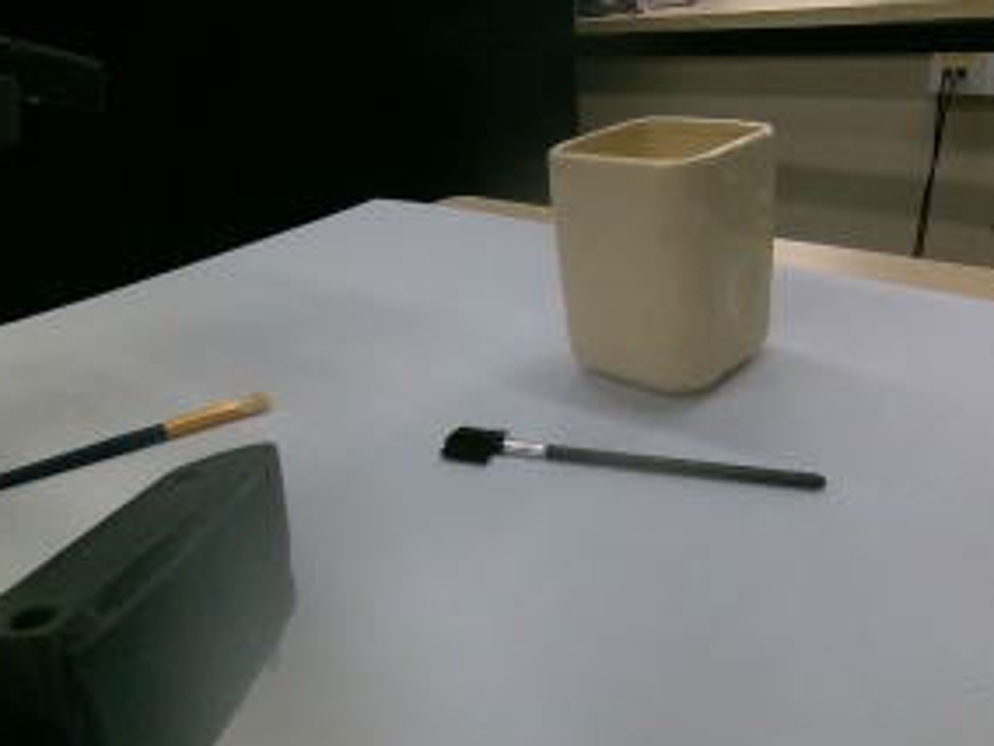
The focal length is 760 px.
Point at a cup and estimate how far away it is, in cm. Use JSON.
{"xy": [659, 253], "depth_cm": 31.6}
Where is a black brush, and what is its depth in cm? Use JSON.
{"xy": [631, 460], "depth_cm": 31.4}
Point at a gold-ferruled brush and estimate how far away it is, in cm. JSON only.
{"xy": [89, 453], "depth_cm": 36.0}
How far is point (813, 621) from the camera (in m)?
0.235
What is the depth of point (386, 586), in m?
0.268
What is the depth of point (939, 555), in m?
0.254
